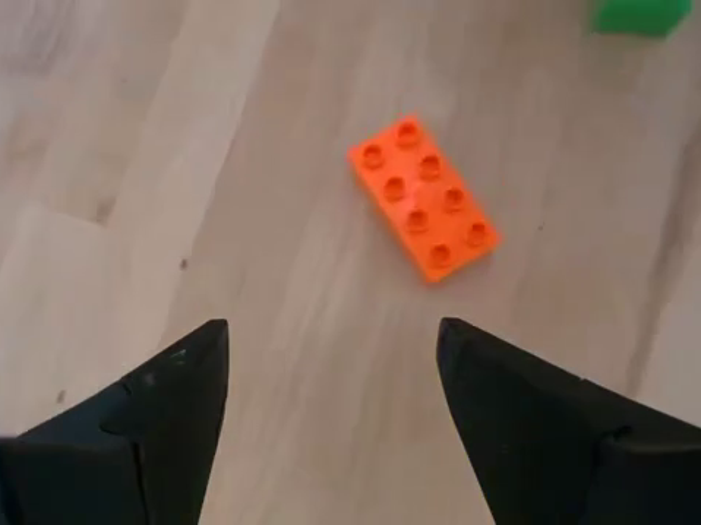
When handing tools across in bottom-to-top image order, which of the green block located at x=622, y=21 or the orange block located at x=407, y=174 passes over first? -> the orange block
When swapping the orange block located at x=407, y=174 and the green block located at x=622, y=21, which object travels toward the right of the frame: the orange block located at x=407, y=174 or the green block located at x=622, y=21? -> the orange block
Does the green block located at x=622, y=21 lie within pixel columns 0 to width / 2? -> no
